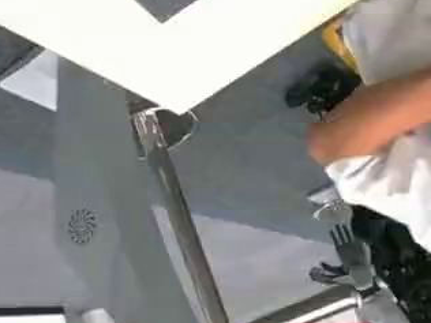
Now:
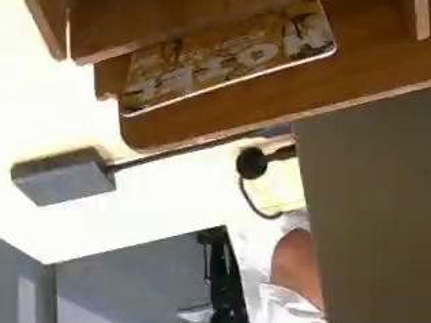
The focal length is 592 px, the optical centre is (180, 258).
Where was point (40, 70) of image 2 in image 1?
out of view
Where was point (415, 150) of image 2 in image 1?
out of view
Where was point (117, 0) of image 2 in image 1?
out of view
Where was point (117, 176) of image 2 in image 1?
out of view
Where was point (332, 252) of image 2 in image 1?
out of view
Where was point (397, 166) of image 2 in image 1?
out of view
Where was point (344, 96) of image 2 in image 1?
out of view
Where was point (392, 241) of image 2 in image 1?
out of view
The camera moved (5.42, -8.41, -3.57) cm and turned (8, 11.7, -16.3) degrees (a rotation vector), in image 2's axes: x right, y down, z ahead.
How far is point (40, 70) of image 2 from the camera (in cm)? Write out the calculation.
Same point in image 1: out of view, so can't triangulate
Depth by eye ≈ 36.1 cm
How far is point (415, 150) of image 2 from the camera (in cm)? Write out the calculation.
Same point in image 1: out of view, so can't triangulate
Depth by eye ≈ 31.3 cm
